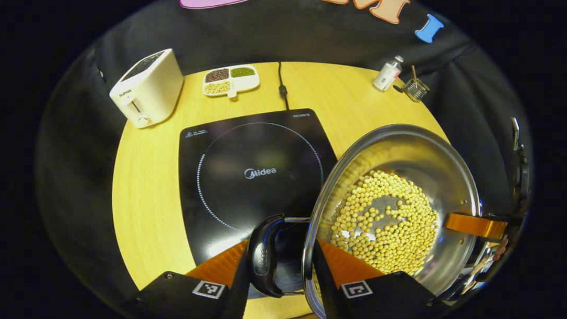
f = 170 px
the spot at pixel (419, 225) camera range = 16.5 cm
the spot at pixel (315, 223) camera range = 11.4 cm
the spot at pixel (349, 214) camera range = 17.7 cm
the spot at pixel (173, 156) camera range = 29.0 cm
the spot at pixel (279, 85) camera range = 42.2 cm
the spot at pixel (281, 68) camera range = 46.5 cm
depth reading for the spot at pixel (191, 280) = 5.6 cm
